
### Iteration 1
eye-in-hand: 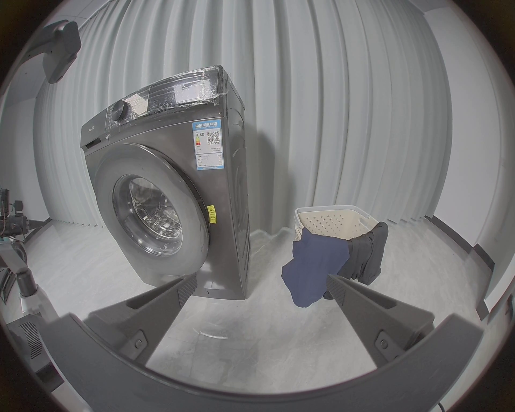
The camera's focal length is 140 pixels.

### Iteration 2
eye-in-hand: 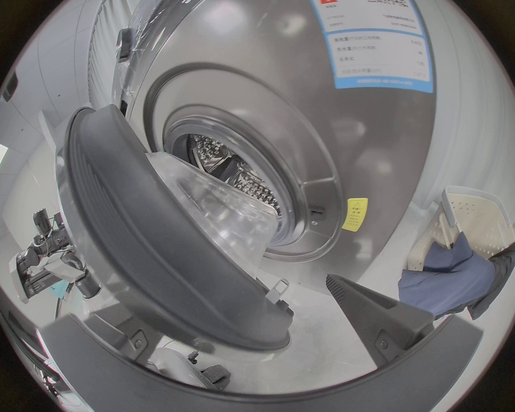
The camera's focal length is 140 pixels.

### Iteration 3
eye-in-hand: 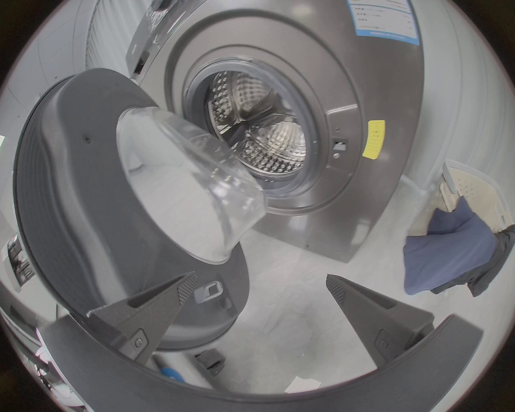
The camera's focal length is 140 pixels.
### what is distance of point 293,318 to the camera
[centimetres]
39.7

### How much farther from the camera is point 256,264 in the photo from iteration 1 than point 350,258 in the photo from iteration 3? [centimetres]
39.1

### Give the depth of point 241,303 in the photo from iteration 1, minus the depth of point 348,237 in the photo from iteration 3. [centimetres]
24.9

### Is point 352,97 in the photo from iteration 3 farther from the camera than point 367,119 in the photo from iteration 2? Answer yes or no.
yes

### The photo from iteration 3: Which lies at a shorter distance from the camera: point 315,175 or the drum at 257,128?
point 315,175

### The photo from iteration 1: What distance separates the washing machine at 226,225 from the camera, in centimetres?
37.9

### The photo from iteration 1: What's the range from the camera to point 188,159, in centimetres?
30.1

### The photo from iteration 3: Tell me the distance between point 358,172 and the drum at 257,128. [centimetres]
49.6

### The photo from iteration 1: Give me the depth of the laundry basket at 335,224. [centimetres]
71.8

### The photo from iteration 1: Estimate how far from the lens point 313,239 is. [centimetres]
45.2

